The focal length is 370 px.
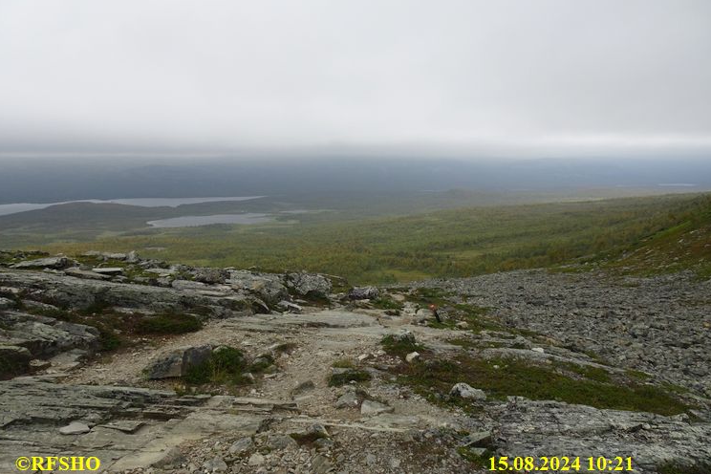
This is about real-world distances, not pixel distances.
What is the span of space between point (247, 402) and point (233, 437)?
237 centimetres

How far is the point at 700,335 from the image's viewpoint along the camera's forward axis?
23233 mm

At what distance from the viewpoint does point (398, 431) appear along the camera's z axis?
1079 centimetres

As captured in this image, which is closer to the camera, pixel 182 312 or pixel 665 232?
pixel 182 312

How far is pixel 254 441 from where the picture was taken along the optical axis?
10.4 metres

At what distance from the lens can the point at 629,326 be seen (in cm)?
2656

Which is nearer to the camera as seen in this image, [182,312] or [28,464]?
[28,464]

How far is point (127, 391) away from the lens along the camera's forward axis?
12.7 meters

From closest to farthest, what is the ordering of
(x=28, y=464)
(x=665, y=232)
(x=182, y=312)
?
(x=28, y=464), (x=182, y=312), (x=665, y=232)

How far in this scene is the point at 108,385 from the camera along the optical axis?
13403mm

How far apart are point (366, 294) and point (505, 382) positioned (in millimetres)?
21341

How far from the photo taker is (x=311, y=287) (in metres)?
34.4

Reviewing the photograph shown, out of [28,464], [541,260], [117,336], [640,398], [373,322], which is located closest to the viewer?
[28,464]

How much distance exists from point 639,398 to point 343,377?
11740mm

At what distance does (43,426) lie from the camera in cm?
1036

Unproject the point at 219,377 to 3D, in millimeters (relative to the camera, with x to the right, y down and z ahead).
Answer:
(-5428, 5635, 14666)

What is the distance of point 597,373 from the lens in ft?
55.9

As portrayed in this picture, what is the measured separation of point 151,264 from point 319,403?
99.4 feet

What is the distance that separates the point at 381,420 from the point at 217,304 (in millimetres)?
15318

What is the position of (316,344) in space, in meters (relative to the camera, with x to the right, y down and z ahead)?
(-2.02, 5.64, 19.23)

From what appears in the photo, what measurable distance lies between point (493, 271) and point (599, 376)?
56745 mm

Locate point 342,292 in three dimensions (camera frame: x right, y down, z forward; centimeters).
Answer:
(-138, 604, 3945)

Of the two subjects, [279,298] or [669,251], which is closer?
[279,298]
